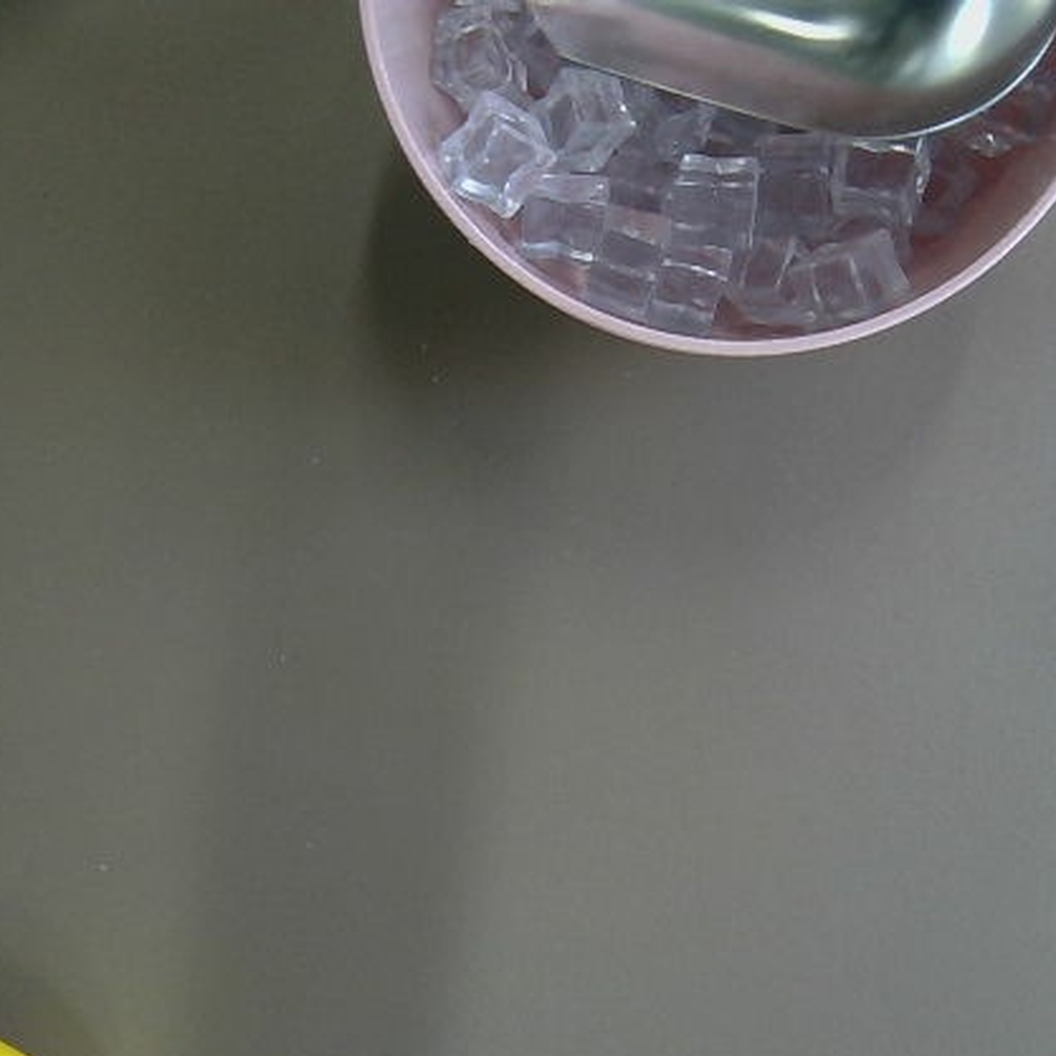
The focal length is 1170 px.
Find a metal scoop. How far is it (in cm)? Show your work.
Pixel: (874, 69)
Edge pixels: (596, 68), (1031, 68)
Size in pixels = 1031 - 596 = 435 px
Physical size ≈ 11.6 cm
Distance = focal length · physical size / size in pixels = 1170 · 11.6 / 435 = 31.2 cm
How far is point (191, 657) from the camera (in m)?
0.401
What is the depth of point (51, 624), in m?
0.401
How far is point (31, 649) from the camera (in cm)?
40.2
